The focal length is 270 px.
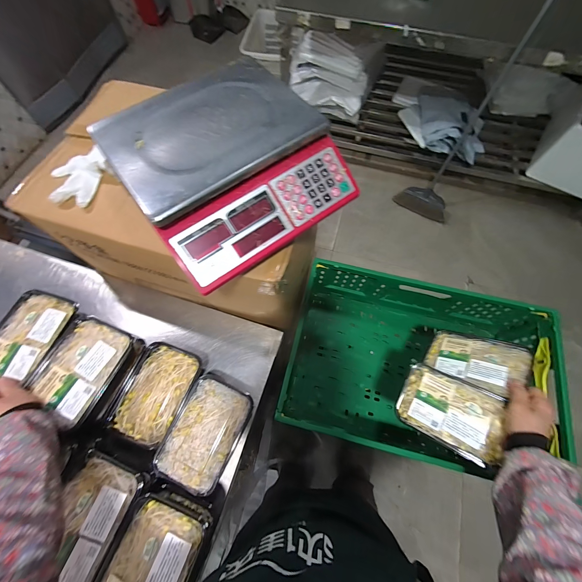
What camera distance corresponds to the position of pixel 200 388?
514 mm

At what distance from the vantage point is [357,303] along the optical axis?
0.862 meters

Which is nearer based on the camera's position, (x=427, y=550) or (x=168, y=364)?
(x=168, y=364)

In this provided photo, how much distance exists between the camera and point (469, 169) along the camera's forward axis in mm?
1650

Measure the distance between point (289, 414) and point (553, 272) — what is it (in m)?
1.733

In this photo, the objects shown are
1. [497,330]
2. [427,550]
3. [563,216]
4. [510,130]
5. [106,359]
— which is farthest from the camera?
[510,130]

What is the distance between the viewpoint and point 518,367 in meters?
0.491

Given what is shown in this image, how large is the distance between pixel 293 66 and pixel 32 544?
215.0 cm

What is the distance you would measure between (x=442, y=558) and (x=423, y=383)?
3.725ft

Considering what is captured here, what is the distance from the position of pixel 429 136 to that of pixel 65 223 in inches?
73.29

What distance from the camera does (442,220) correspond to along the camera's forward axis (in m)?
1.660

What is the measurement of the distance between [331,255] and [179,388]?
4.157 feet

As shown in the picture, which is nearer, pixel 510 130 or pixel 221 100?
pixel 221 100

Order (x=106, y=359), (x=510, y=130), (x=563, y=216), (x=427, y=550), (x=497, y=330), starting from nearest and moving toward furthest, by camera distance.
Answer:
(x=106, y=359) < (x=497, y=330) < (x=427, y=550) < (x=563, y=216) < (x=510, y=130)

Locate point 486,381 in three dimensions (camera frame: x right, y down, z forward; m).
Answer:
(0.372, 0.171, 0.506)

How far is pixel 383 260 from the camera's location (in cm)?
169.8

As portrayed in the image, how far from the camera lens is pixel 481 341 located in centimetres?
56.4

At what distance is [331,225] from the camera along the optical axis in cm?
163.5

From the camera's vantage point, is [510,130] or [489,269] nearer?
[489,269]

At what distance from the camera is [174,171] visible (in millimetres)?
365

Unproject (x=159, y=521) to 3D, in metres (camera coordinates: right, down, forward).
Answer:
(-0.194, 0.342, 0.394)

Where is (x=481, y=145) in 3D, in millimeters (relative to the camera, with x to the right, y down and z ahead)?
(1194, -914, 1671)

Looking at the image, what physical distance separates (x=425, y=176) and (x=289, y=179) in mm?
1734
